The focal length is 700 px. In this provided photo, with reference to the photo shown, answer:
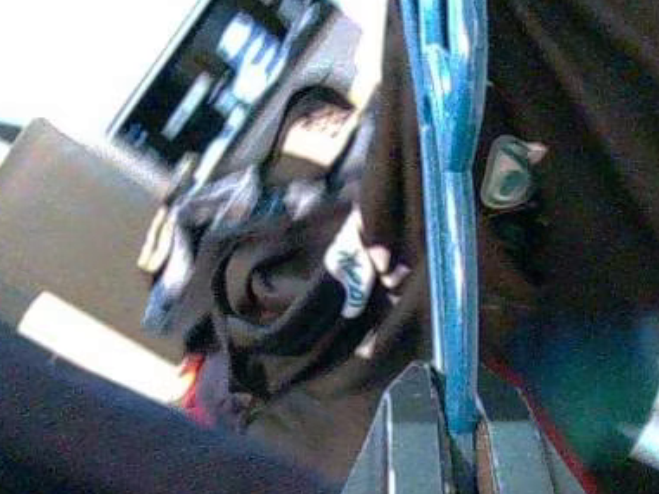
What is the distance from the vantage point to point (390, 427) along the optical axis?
3.29 inches

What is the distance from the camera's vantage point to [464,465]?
0.085 meters

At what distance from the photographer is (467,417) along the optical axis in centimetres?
8.8

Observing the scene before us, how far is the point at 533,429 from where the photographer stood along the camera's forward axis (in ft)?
0.269
